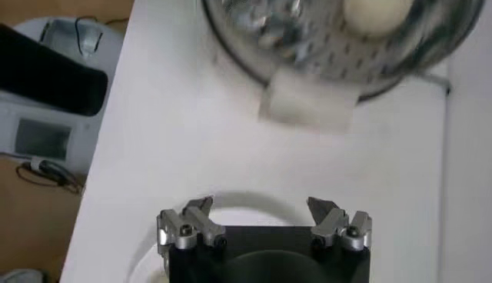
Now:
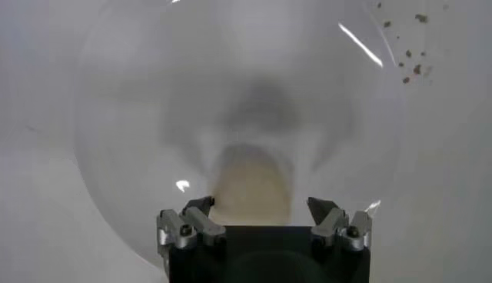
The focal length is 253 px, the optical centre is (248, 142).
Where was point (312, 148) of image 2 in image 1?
out of view
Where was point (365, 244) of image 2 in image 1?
on the gripper
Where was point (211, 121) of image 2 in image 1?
out of view
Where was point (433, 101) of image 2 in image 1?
out of view
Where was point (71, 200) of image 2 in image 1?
out of view
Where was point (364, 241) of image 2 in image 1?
on the gripper
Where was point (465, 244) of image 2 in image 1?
out of view
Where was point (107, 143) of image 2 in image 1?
out of view
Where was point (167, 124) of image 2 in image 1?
out of view
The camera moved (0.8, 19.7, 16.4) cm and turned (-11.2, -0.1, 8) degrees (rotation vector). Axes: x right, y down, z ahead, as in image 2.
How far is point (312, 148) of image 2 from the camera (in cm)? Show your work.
Same point in image 1: out of view, so can't triangulate
Estimated depth: about 27.0 cm
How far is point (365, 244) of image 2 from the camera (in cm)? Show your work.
Same point in image 1: it moves with the camera, so can't triangulate
Estimated depth: about 14.9 cm
